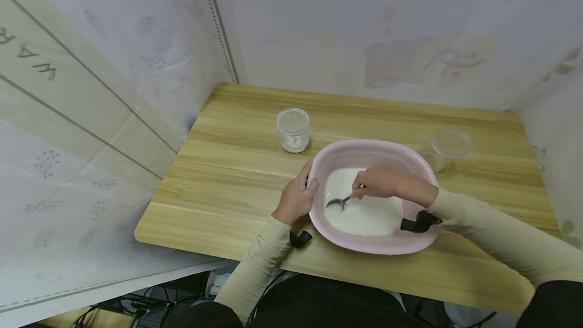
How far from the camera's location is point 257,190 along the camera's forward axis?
564 mm

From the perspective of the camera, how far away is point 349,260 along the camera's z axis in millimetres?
476

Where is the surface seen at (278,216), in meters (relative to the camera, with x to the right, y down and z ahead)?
(-0.037, 0.116, 0.422)

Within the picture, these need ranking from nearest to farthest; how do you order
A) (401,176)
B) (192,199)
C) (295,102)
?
(401,176)
(192,199)
(295,102)

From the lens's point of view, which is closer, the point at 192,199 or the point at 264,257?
the point at 264,257

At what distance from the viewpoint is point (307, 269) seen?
1.559 ft

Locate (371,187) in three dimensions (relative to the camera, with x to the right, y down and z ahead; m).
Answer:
(0.147, 0.052, 0.426)

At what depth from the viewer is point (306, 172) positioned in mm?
476

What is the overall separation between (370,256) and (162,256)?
0.55 metres

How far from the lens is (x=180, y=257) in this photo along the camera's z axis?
0.60m

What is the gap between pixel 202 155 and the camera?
0.62 metres

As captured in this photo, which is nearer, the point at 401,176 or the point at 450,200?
the point at 450,200

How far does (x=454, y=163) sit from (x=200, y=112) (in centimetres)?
79.3

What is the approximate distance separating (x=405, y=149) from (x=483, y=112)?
350 millimetres

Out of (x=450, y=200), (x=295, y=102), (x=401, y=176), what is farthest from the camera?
(x=295, y=102)

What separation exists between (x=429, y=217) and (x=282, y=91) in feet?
1.92

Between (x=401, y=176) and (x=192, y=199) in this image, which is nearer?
(x=401, y=176)

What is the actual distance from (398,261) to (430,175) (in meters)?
0.22

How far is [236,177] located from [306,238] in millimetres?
257

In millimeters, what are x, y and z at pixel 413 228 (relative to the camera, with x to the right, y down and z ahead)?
(221, 137, 406)

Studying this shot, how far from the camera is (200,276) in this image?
38.96 inches

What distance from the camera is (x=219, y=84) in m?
0.77

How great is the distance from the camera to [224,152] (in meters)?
0.62
